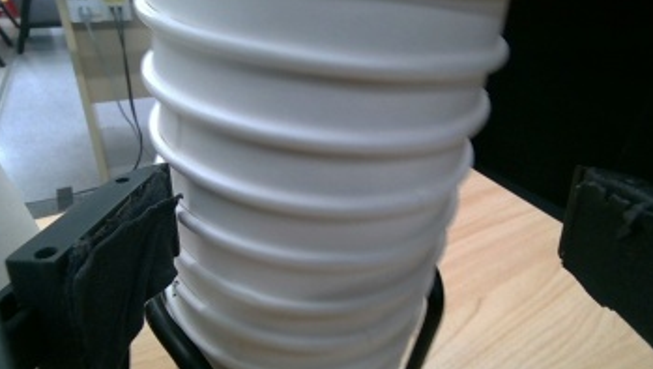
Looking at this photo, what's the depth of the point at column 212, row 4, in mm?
Approximately 67 millimeters

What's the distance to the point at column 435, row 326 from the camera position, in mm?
Approximately 150 millimeters

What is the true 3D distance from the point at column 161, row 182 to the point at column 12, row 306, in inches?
Approximately 1.3 inches

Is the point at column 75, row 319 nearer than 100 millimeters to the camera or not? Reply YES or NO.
YES

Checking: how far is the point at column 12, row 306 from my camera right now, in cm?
Approximately 6.1 centimeters

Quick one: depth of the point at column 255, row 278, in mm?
Approximately 93 millimeters

